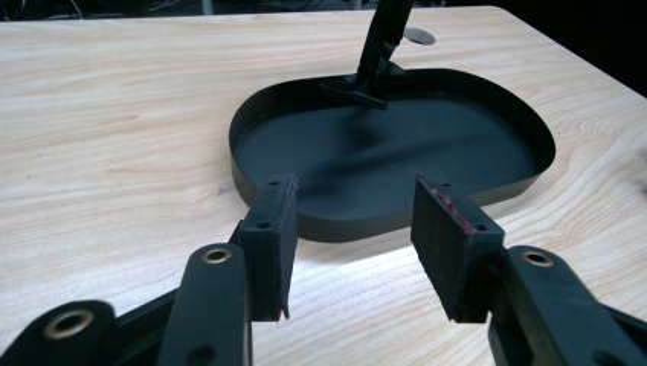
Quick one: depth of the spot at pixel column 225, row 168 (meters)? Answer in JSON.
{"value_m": 0.260}

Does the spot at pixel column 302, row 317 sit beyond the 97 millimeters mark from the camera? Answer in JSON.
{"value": true}

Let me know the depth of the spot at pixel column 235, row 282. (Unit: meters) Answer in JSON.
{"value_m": 0.060}

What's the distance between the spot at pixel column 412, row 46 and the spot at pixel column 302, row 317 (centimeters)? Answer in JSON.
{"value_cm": 38.7}

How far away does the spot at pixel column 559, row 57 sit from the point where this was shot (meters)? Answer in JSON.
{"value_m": 0.501}

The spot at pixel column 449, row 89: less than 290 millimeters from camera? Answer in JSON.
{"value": false}

